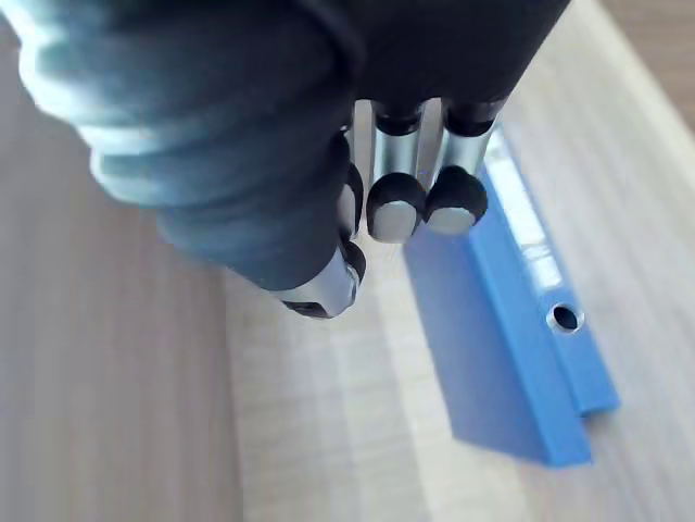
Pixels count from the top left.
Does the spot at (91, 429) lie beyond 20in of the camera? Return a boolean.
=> False
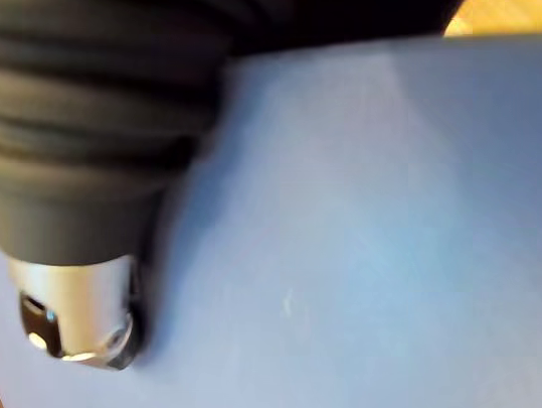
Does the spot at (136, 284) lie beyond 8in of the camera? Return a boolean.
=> False
